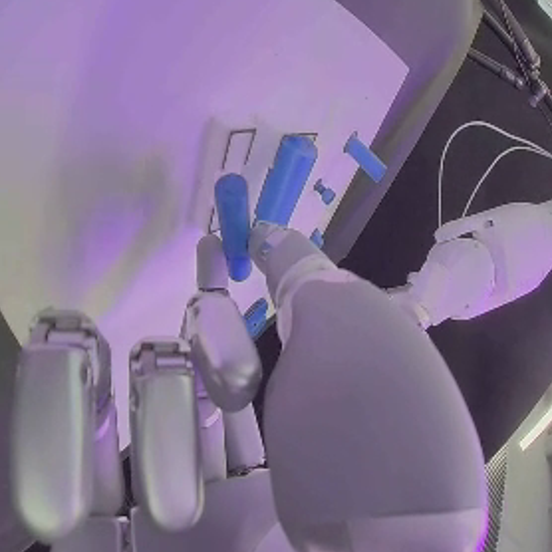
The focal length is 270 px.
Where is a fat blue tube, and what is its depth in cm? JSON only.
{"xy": [296, 155], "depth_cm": 14.0}
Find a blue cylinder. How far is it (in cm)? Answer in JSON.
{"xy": [366, 157], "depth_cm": 22.2}
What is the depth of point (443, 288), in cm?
30.7
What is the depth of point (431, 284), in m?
0.316
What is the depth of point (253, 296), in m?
0.339
